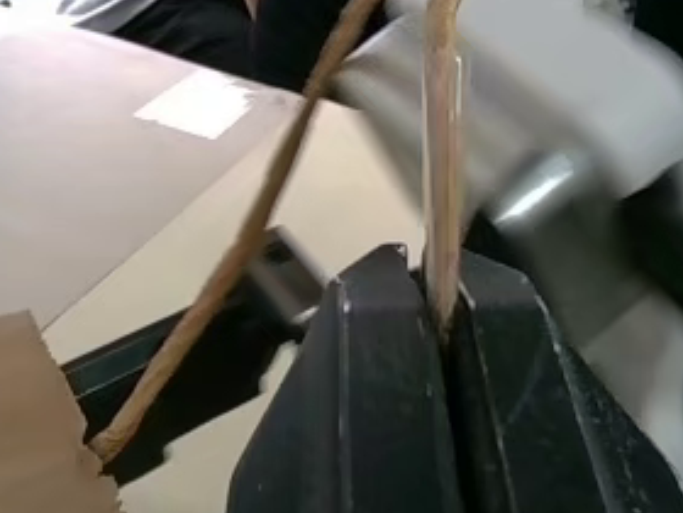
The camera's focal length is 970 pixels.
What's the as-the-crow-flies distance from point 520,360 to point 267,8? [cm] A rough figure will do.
90 centimeters

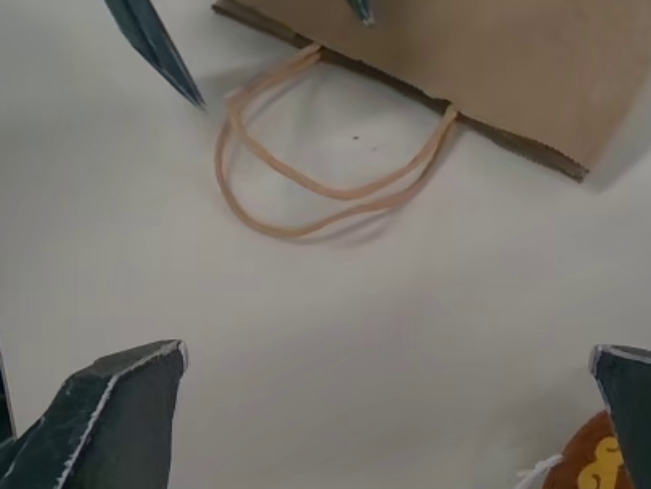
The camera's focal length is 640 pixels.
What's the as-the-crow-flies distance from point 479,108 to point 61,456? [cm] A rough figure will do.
25 centimeters

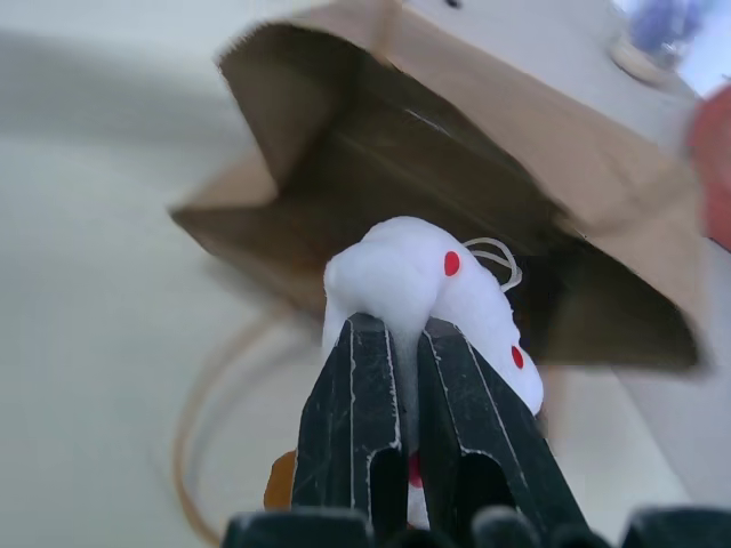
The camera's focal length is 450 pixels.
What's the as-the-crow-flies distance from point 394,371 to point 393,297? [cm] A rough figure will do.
2 centimeters

